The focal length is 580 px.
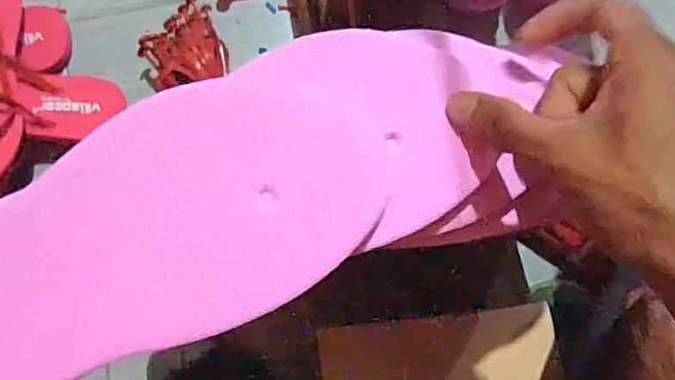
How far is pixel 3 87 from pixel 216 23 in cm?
21.7

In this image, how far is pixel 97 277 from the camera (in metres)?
0.226

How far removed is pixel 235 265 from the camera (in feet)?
0.767

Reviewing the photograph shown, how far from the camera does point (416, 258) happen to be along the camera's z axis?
511mm

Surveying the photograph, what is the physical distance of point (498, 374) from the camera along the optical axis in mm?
492

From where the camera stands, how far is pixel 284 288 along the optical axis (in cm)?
23.5

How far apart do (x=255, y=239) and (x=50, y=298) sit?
0.260 ft

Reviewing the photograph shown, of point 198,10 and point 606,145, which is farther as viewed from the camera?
point 198,10

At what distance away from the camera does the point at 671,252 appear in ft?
0.632

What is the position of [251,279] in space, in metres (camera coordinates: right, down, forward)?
(-0.035, 0.035, 0.234)

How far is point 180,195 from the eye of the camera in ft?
0.762

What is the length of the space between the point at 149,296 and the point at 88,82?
1.463ft

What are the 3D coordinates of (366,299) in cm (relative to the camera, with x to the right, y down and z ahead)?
(2.4, 9.2, 50.4)

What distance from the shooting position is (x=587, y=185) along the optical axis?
205 millimetres

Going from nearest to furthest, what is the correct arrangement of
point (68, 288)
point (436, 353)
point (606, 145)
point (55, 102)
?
point (606, 145), point (68, 288), point (436, 353), point (55, 102)

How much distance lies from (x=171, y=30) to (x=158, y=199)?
1.314ft

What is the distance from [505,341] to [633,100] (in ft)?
1.102

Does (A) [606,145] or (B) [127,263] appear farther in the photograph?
(B) [127,263]

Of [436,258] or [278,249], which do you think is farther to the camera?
[436,258]

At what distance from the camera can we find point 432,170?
0.819ft

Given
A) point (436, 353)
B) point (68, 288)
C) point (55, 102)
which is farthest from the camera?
point (55, 102)

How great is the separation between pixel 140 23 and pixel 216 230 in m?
0.675

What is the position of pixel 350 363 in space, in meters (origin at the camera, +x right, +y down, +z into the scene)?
(0.009, 0.141, 0.492)
